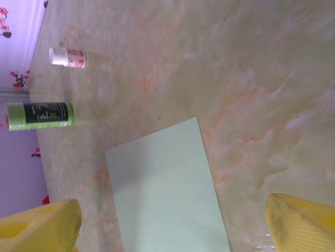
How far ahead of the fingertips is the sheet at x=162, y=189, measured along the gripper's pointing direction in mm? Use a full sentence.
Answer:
Measured along the approach axis, the fingertips are short of the sheet at x=162, y=189 by 114 millimetres.
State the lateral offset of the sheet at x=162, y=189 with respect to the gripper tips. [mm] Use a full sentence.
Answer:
Centering the tool tip on the sheet at x=162, y=189 calls for a sideways translation of 9 millimetres to the left.
